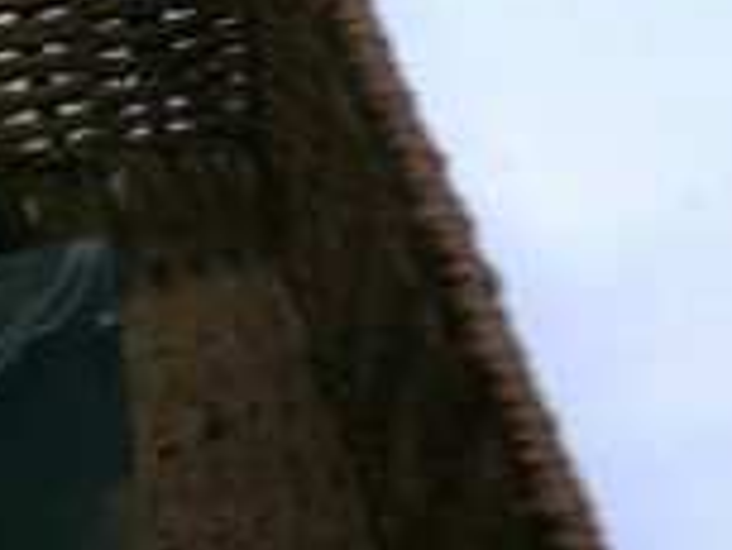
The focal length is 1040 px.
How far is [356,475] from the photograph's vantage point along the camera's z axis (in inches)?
10.51

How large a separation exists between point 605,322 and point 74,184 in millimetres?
159

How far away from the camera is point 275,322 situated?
0.29m

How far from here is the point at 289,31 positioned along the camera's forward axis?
0.757ft

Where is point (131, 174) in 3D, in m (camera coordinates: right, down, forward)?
(-0.066, -0.029, 0.312)

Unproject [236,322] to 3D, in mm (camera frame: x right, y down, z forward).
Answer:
(-34, 13, 289)

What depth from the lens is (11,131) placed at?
0.938 feet

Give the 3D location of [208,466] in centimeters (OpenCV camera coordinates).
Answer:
(-3.8, 4.8, 26.6)

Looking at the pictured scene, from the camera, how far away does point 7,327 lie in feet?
0.27

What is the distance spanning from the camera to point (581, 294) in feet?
1.03

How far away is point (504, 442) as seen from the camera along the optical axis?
0.15 meters

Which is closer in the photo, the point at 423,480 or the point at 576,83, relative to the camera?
the point at 423,480

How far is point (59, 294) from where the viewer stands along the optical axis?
0.09 m

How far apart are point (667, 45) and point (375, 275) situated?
0.729 feet

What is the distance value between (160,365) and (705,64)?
0.749 feet

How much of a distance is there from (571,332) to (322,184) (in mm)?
109

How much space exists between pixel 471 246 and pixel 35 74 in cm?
15.0

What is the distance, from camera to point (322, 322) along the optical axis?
268 mm

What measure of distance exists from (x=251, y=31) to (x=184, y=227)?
0.07m
